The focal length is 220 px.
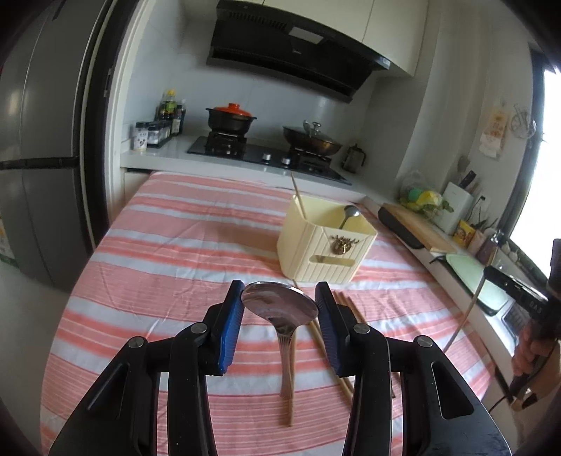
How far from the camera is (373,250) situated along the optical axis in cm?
58.3

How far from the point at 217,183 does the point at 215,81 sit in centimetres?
75.7

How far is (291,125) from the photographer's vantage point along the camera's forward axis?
1.212 meters

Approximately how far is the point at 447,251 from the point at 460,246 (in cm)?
34.1

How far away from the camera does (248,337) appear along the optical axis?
27.3 cm

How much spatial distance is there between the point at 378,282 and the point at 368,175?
0.931 meters

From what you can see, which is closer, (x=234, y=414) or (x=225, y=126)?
(x=234, y=414)

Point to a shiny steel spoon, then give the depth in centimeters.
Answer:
(281,304), 11.5 centimeters

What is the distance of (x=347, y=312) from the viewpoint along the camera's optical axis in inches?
3.58

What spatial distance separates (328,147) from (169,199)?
2.470 ft

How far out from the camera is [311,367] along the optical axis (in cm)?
25.2

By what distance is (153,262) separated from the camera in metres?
0.327

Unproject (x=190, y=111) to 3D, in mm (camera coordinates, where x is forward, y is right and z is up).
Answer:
(1025, -503, 690)

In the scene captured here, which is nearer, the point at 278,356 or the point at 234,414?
the point at 234,414

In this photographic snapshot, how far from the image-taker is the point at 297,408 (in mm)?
196

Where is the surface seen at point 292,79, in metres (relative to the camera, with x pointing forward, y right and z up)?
(0.982, 0.075, 0.849)

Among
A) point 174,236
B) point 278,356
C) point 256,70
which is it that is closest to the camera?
point 278,356

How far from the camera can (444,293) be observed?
1.582 feet

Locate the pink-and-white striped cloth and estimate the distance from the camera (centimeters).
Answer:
(168,253), 35.9 centimeters
